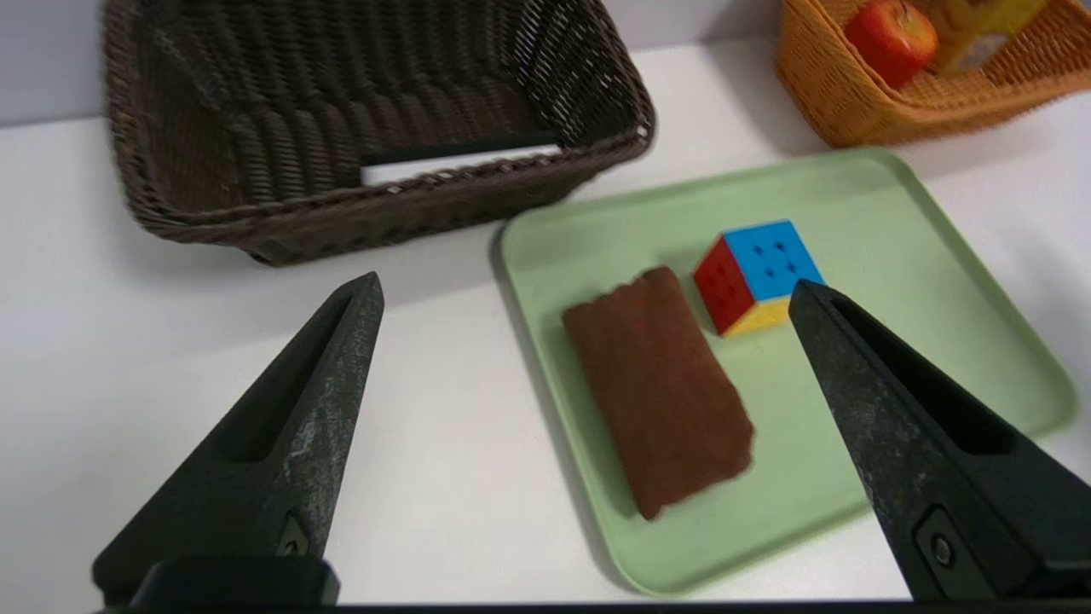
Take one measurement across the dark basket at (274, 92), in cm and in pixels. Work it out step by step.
Physical span: about 29.6 cm
Edge pixels: (112, 132), (653, 132)
Span in the image = 653 - 112 = 541 px
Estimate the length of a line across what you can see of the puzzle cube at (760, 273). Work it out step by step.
Physical span: about 7.5 cm
Edge pixels: (703, 299), (807, 252)
Span in the image = sqrt((807 - 703)^2 + (299 - 252)^2) = 114 px
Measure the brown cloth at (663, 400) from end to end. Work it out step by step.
Physical span: about 12.1 cm
Edge pixels: (613, 292), (704, 487)
Span in the image = sqrt((704 - 613)^2 + (487 - 292)^2) = 215 px
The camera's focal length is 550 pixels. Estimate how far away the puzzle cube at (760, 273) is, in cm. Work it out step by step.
Depth = focal length * physical span / span in the image = 550 * 7.5 / 114 = 36.2 cm
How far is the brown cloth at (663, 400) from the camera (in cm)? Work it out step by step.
Depth = focal length * physical span / span in the image = 550 * 12.1 / 215 = 31.0 cm
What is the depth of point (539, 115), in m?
0.45
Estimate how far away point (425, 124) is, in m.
0.43
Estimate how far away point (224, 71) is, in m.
0.38
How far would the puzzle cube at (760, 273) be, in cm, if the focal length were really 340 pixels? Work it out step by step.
Depth = focal length * physical span / span in the image = 340 * 7.5 / 114 = 22.4 cm
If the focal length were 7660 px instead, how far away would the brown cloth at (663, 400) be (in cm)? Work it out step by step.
Depth = focal length * physical span / span in the image = 7660 * 12.1 / 215 = 431.1 cm
